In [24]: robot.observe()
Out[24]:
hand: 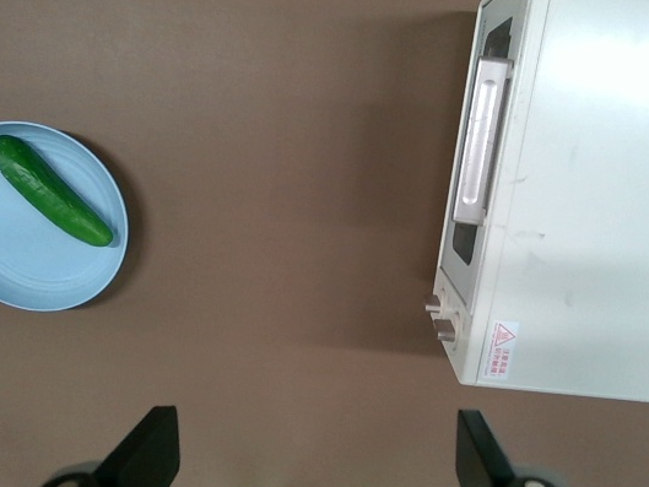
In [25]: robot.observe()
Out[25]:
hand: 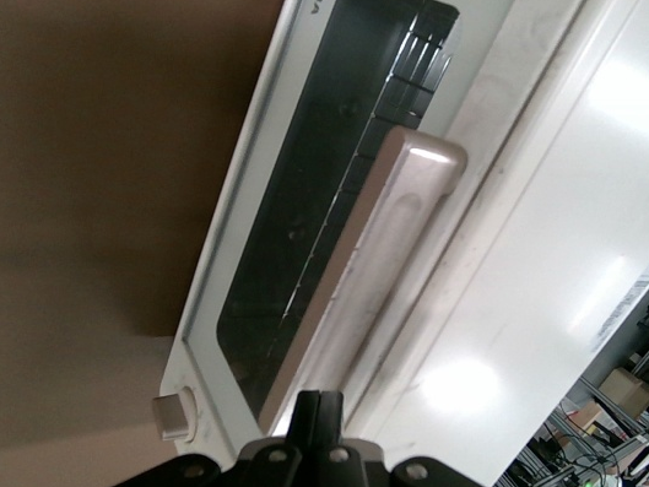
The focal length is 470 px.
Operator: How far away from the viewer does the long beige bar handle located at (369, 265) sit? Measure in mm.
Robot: 161mm
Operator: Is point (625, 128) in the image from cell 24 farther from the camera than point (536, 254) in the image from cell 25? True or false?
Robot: true
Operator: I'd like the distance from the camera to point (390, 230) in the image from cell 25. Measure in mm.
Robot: 156mm
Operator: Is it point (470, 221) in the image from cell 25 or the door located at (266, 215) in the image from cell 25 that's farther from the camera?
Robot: the door located at (266, 215) in the image from cell 25
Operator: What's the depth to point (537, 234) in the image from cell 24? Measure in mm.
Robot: 372mm
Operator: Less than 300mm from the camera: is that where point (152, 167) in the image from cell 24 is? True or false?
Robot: false
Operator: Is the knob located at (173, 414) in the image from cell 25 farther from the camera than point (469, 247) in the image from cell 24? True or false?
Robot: false
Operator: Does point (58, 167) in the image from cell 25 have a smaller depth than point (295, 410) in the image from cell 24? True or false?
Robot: true
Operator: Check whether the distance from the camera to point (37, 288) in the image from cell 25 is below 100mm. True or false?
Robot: false
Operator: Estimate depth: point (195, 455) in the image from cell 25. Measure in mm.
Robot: 110mm
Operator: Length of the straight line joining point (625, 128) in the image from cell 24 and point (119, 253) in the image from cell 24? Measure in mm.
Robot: 548mm
